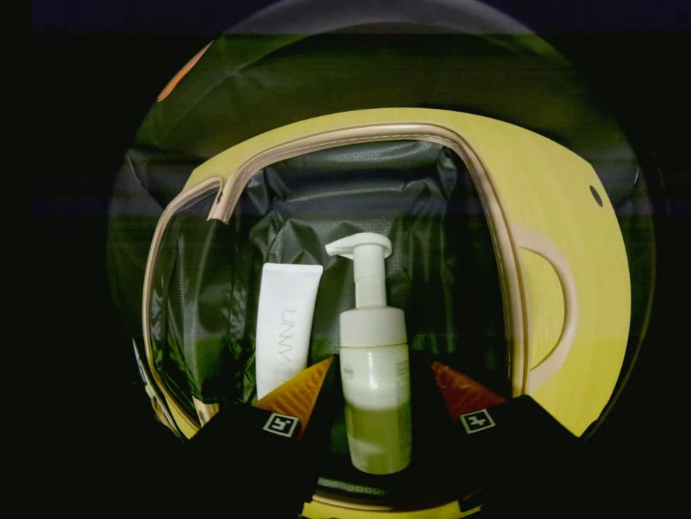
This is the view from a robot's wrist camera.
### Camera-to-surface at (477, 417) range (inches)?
About 2.3 inches

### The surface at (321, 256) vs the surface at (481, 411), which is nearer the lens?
The surface at (481, 411)

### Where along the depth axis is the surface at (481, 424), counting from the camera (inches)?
About 2.1 inches

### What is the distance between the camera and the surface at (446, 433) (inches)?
About 2.2 inches

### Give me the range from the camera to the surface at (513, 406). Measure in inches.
About 2.3 inches

